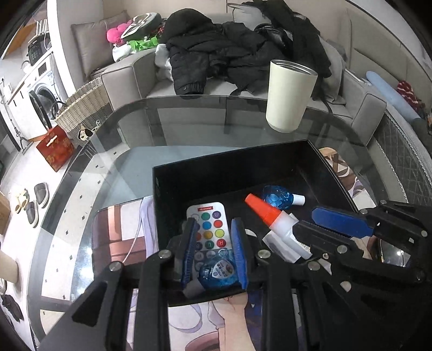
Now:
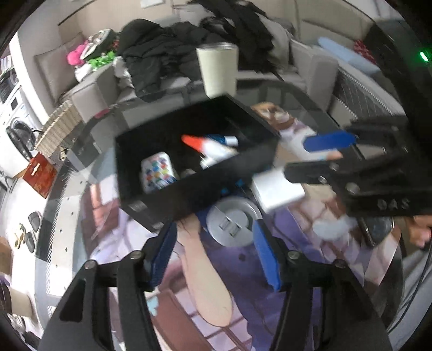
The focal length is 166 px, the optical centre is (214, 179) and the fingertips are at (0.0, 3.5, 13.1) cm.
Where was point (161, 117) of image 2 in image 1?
[220, 153]
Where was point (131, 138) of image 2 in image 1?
[178, 171]
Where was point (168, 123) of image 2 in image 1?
[228, 162]
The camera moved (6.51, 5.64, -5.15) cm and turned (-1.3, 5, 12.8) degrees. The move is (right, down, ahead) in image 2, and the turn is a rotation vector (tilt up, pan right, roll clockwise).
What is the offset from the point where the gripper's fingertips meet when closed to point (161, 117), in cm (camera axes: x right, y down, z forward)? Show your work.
Match in image 1: (220, 153)
Lens distortion: too large to triangulate
Estimated depth ≈ 20.2 cm
Right of the camera ≈ -7.1 cm
Down from the camera ≈ -8.3 cm
From the fingertips = (right, down, depth) - fingertips = (-7.1, -8.3, 20.2) - (0.0, 3.5, 13.1) = (-7.1, -11.8, 7.1) cm
Between the fingers? no
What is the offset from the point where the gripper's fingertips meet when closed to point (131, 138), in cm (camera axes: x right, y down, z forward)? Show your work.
Match in image 1: (178, 171)
Lens distortion: too large to triangulate
Estimated depth ≈ 20.0 cm
Right of the camera ≈ -11.3 cm
Down from the camera ≈ -5.6 cm
From the fingertips = (right, down, depth) - fingertips = (-11.3, -5.6, 20.0) - (0.0, 3.5, 13.1) = (-11.3, -9.1, 6.9) cm
Between the fingers? no
